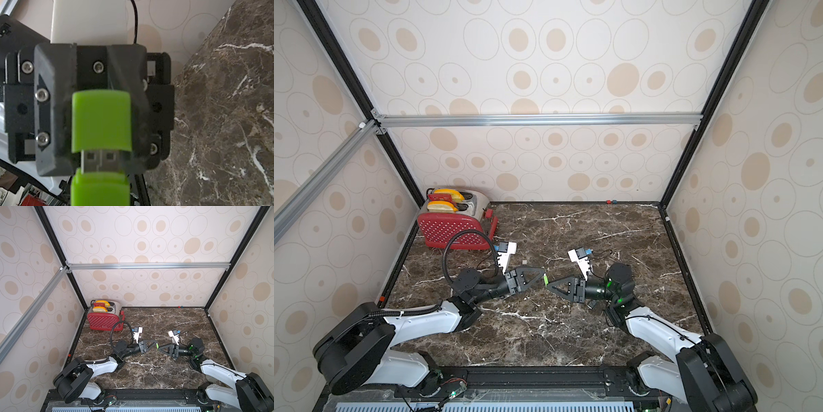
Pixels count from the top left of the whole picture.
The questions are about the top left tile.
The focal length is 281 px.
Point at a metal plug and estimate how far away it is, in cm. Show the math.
Location: (100, 160)
Opposite edges: (81, 161), (121, 161)
Apparent span = 121 - 81 = 40 px
Actual span ≈ 1.2 cm
Depth = focal length * actual span / apparent span = 281 * 1.2 / 40 = 8.4 cm
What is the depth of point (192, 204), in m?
0.41
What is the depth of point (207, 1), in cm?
69.8
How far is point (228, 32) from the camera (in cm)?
58.5
